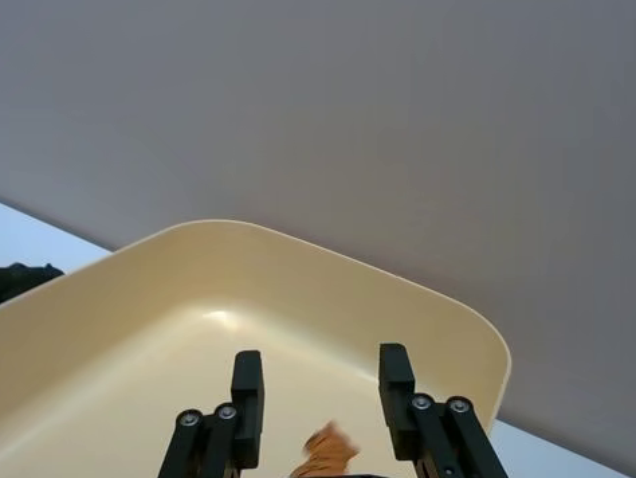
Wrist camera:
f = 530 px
1. What's the depth of the point at 164,402 in this frame?
~0.336 metres
2. Which is closer to the camera if you compare the point at 101,320 and the point at 397,430?
The point at 397,430
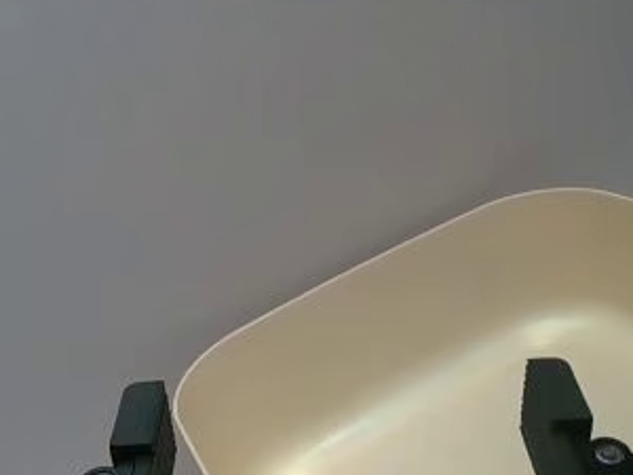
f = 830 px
3. What's the depth of the point at 604,264 in this frame?
~0.434 metres
4. Which is closer to the camera if you compare the point at 621,292 and the point at 11,237?
The point at 11,237
